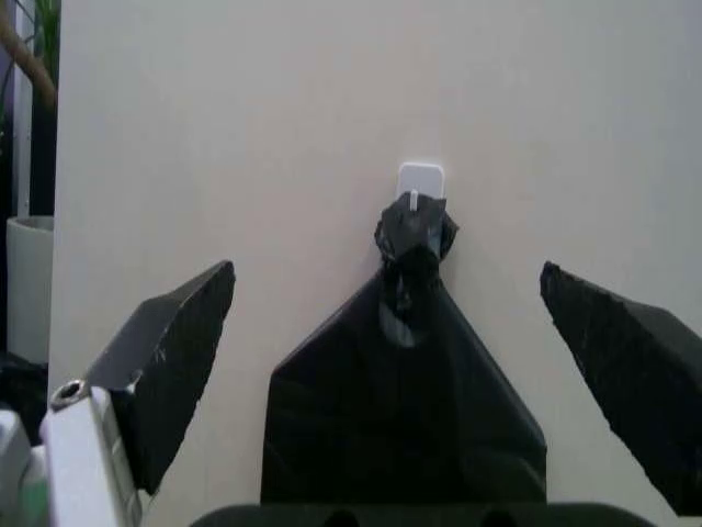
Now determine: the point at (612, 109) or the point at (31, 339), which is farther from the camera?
point at (31, 339)

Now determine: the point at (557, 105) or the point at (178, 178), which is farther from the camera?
point at (178, 178)

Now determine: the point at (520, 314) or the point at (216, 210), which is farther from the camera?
point at (216, 210)

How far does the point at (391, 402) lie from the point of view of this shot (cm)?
38.0

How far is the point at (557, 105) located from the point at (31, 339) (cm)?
106.8

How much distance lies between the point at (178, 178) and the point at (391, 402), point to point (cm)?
36.2

